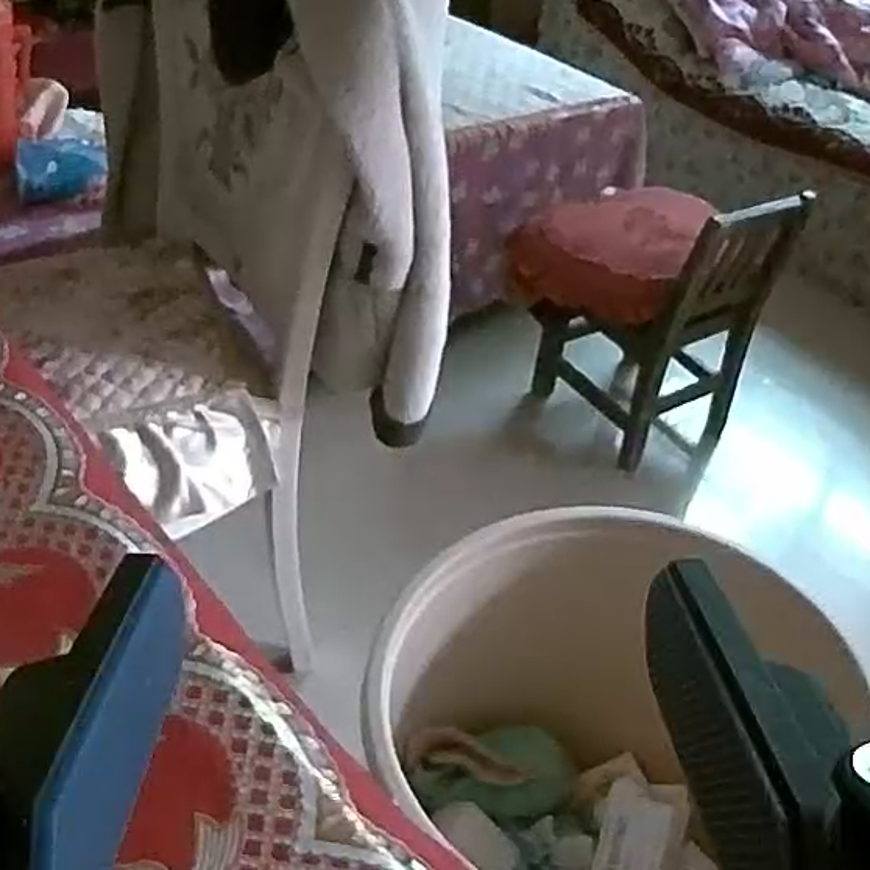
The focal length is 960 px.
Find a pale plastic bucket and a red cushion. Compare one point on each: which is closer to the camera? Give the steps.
Pale plastic bucket: at (524, 621), depth ≈ 55.1 cm
Red cushion: at (611, 254), depth ≈ 151.9 cm
Depths: 55.1 < 151.9
Answer: pale plastic bucket
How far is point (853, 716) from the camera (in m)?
0.437
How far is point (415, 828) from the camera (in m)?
0.340
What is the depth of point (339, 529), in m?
1.453
